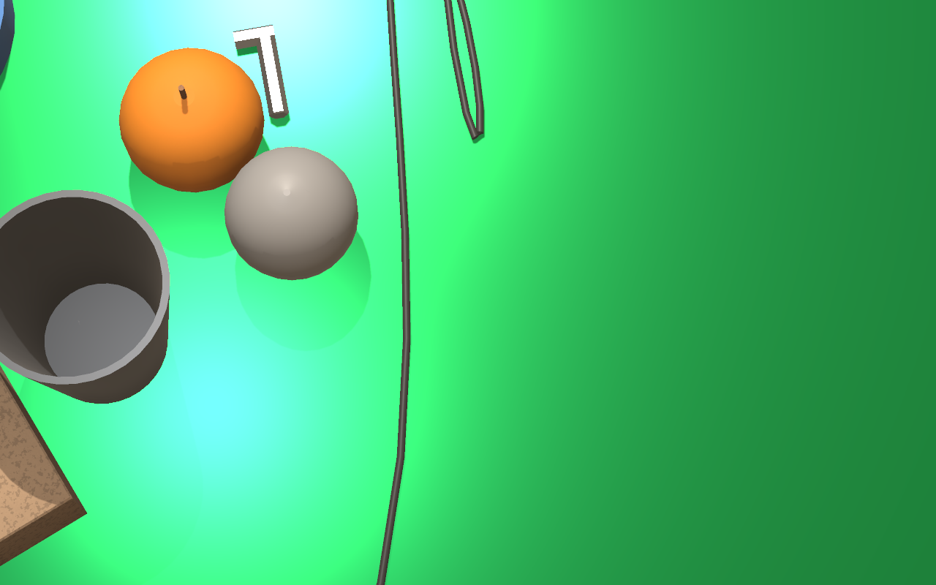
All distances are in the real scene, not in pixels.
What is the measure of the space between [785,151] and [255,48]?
242 millimetres

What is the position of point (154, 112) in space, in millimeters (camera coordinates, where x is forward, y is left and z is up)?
(881, 131, 75)

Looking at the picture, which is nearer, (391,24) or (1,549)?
(1,549)

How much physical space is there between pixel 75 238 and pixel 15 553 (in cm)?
13.5

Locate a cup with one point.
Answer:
(82,295)

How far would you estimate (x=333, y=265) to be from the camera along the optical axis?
92.1 cm

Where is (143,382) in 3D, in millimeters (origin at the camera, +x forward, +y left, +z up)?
(891, 137, -38)

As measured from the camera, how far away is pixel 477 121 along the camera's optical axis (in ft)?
3.072

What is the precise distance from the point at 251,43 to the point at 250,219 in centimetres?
10.7

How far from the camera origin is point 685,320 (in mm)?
916

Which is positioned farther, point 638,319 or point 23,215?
point 638,319

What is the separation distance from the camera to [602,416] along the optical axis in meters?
0.904

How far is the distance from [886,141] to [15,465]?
0.403m

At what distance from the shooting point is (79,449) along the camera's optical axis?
898 mm

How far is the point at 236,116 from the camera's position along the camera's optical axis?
2.908 feet

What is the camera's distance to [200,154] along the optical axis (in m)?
0.883

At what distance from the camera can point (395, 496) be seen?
35.05 inches
